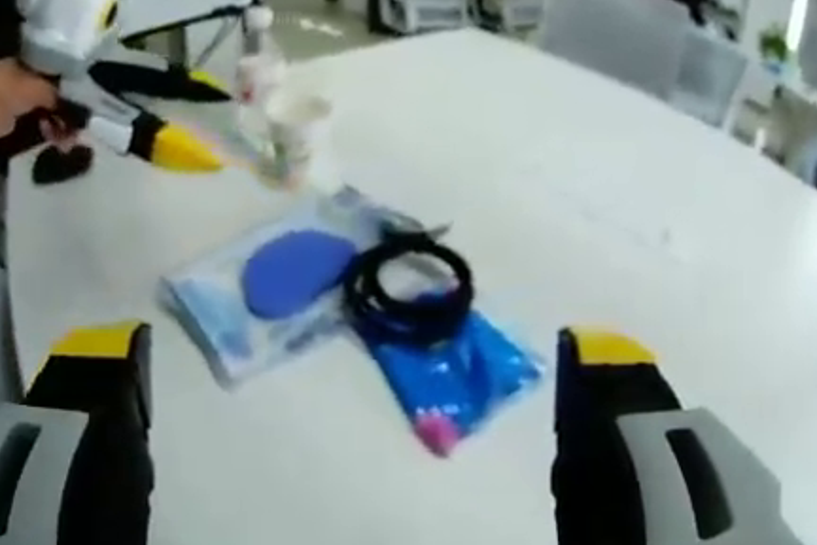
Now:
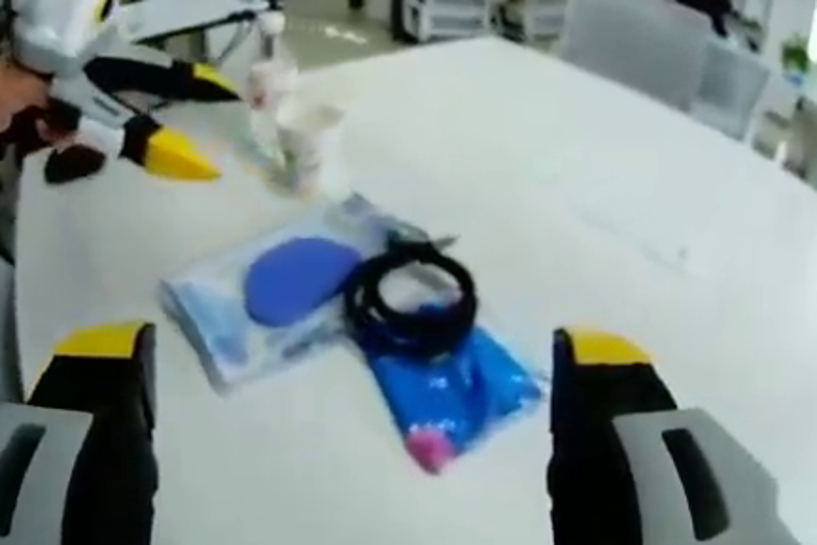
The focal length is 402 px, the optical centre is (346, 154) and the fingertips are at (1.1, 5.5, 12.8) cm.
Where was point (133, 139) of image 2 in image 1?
[140, 135]
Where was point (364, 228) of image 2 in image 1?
[357, 219]
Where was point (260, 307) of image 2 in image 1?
[258, 301]
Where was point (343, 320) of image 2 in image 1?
[343, 311]
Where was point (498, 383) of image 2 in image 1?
[497, 363]
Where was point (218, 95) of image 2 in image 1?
[210, 96]
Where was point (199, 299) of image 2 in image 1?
[200, 295]
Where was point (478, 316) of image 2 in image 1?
[473, 302]
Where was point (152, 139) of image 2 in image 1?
[158, 134]
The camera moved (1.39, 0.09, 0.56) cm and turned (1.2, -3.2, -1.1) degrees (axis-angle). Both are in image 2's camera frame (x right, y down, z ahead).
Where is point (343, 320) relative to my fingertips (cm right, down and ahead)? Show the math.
In image 1: (343, 311)
Lens distortion: small
Corrected for the turn = (343, 311) rotated by (-1.2, 3.2, 1.1) degrees = (362, 321)
Shift in x = 362 − 343 = 19 px
Pixels from centre = 362 − 346 = 16 px
Depth = (focal length × move right − pixels from centre × move ahead) ÷ shift = (402 × 1.39 − 16 × 0.56) ÷ 19 = (558.78 − 8.96) ÷ 19 = 549.82 ÷ 19 = 28.9 cm
Right of the camera ≈ -0.3 cm
Down from the camera ≈ 12.7 cm
From the fingertips = (right, down, depth) − fingertips = (-0.3, 12.7, 28.9) − (1.1, 5.5, 12.8) = (-1.4, 7.2, 16.1) cm
Between the fingers? no
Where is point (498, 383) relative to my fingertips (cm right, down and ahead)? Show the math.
In image 1: (497, 363)
Lens distortion: too large to triangulate
Depth by eye ≈ 22.3 cm
Right of the camera ≈ 10.1 cm
Down from the camera ≈ 15.3 cm
From the fingertips = (right, down, depth) − fingertips = (10.1, 15.3, 22.3) − (1.1, 5.5, 12.8) = (9.0, 9.8, 9.5) cm
Between the fingers? no
